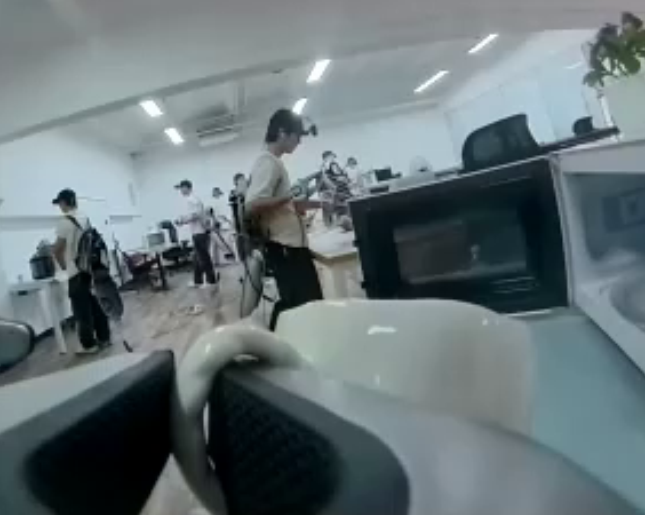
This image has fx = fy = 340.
How far is the point at x=355, y=143 from the point at x=60, y=106 in m?
3.94 metres

Please determine how far apart the point at x=117, y=60 and the point at x=223, y=8 are. Answer in m.
1.03 metres

Does the camera see the point at x=211, y=152 at a greater distance than the point at x=433, y=243?
Yes

what is distance of the point at x=60, y=106 to the camera
Answer in m.
2.13 metres

Next, the distance between the point at x=113, y=298 and the point at x=433, y=243. Answer in m.
2.73 metres

The point at x=355, y=143 vs the point at x=223, y=8: is the first one farther from the camera?
Yes

If I'm looking through this camera, how far away is the point at x=113, y=298 in m?
2.56 metres

I'd like the distance from the camera to the point at x=117, y=60. Answer in m.
2.19 metres

